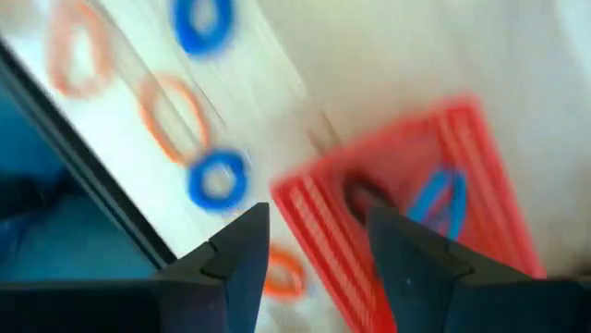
The 3D distance between point 391,301 and point 572,129 comes to 7.2 inches.
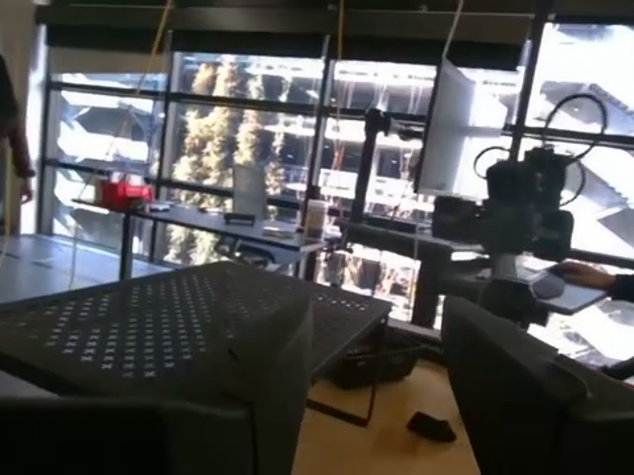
The 3D distance between point 164,95 and point 313,188 comes to 64.7 inches.
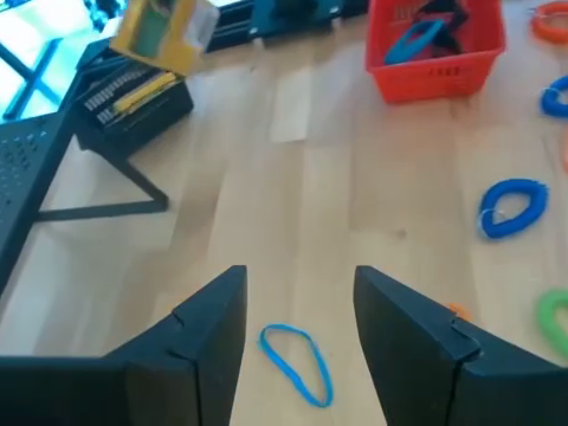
The 3D distance between point 172,146 and point 159,194 comes to 3.6 inches.
